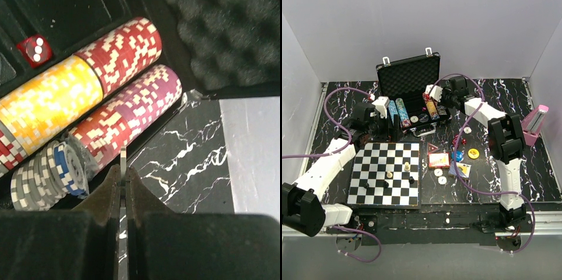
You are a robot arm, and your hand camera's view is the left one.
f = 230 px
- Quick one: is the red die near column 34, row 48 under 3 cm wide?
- yep
